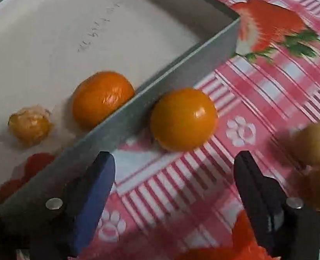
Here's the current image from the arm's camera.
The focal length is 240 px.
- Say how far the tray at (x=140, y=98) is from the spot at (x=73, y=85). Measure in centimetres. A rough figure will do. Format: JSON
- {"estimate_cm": 7}
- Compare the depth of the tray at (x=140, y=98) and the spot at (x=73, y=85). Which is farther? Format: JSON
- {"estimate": "spot at (x=73, y=85)"}
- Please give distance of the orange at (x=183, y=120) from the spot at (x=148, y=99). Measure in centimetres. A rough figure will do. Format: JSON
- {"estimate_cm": 2}
